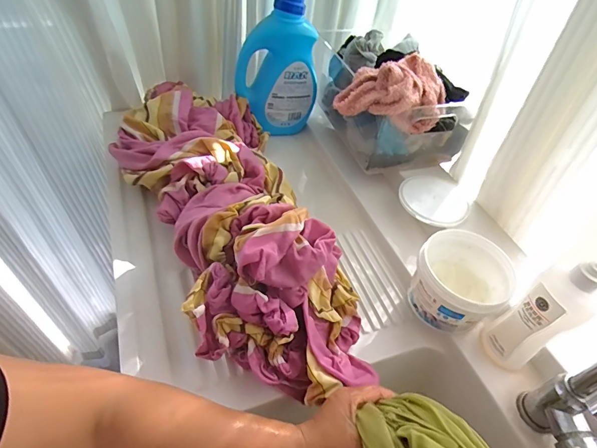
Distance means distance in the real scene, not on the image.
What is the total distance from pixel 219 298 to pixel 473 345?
36.0 cm

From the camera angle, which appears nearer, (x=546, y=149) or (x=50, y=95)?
(x=546, y=149)

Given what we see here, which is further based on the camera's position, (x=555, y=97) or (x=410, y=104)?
(x=410, y=104)

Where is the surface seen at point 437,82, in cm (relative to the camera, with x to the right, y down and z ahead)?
(23.8, -24.1, 63.6)

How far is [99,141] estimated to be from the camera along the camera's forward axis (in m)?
0.881

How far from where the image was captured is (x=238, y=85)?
2.536 feet

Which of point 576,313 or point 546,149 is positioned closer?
point 576,313

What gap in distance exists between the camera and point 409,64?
2.058ft

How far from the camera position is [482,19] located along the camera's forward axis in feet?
2.902

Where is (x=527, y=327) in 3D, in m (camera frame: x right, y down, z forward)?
(0.278, 0.125, 0.451)

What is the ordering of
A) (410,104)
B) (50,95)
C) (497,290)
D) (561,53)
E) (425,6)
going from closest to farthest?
(561,53) < (497,290) < (410,104) < (50,95) < (425,6)

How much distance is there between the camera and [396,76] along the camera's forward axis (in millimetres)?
563

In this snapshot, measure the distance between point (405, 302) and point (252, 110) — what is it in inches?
19.49

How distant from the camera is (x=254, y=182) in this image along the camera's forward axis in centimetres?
58.9

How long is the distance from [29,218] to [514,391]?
3.312 ft

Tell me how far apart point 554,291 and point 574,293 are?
0.018 m

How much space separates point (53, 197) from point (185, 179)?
48.2 cm

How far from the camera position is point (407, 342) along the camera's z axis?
0.542m

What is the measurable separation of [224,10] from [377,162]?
1.429 feet

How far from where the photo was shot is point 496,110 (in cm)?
60.3

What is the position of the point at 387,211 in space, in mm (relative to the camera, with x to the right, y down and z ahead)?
(170, -24, 714)

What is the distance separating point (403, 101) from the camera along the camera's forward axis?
0.561 meters

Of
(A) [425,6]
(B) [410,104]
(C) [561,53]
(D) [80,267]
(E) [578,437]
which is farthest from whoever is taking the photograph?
(D) [80,267]
